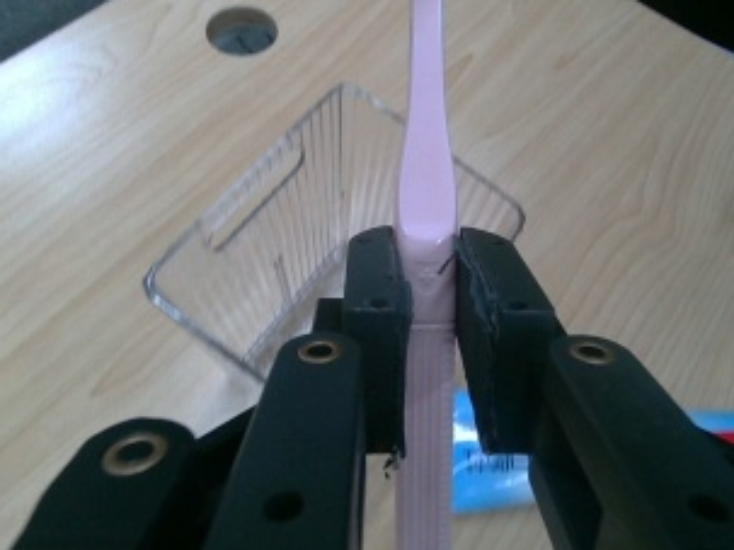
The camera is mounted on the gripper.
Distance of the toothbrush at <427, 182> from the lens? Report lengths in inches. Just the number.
4.2
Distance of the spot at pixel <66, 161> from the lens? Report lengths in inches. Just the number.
12.5
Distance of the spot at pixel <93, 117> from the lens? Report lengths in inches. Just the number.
13.1
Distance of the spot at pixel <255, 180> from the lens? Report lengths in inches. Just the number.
7.6
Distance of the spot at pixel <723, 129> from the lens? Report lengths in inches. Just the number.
14.5
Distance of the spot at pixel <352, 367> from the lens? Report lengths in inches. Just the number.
2.9
